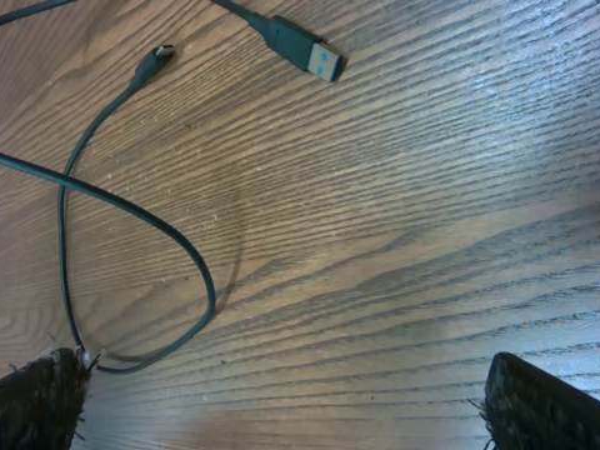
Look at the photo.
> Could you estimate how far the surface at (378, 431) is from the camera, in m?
0.20 metres
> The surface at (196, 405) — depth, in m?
0.27 metres
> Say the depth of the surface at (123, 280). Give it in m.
0.29 metres
